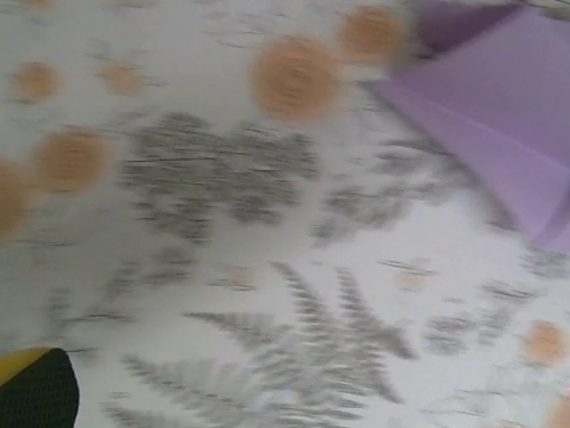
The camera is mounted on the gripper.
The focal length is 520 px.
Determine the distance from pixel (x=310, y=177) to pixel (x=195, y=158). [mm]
It's about 51 mm.
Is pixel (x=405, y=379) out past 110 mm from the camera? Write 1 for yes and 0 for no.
1
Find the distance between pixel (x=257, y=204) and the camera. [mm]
Pixel (x=257, y=204) sits about 230 mm away.
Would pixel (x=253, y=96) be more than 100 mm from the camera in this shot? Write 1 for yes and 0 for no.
1
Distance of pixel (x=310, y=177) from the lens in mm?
232 mm or so.
